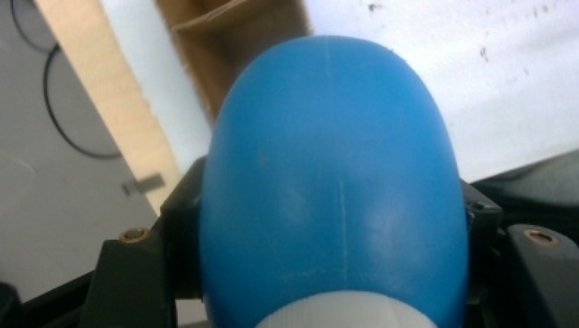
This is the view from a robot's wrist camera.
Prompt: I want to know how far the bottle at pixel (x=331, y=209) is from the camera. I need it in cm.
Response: 6.4

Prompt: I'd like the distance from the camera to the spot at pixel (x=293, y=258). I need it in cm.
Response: 6.3

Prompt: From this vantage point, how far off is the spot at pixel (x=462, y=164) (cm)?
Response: 43.0

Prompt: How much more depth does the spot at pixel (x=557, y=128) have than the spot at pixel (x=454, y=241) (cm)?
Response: 34.1

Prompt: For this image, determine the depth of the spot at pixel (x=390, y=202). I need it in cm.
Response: 6.5

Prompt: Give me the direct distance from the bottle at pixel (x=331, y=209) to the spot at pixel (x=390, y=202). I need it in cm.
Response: 1.2

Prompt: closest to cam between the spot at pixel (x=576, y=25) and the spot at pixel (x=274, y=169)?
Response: spot at pixel (x=274, y=169)

